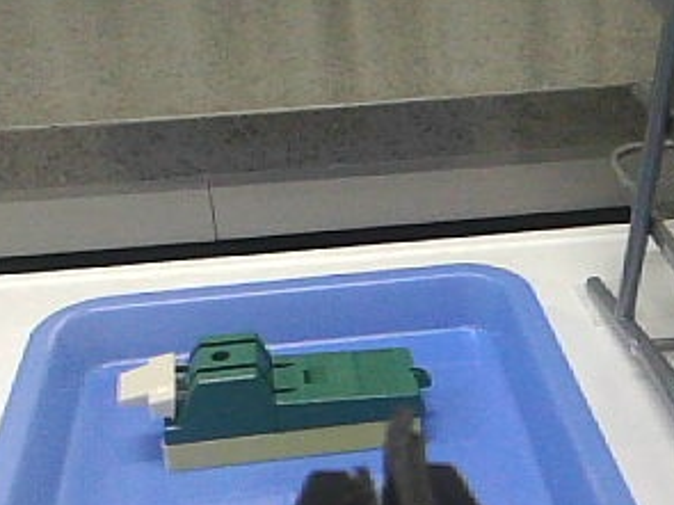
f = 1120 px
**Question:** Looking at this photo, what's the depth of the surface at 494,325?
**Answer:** Around 23.5 inches

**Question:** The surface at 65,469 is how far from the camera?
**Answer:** Around 20.7 inches

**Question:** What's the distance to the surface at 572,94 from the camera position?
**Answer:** Around 26.7 inches

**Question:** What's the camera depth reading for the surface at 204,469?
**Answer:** Around 20.3 inches

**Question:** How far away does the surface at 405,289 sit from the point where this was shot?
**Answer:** Around 23.9 inches

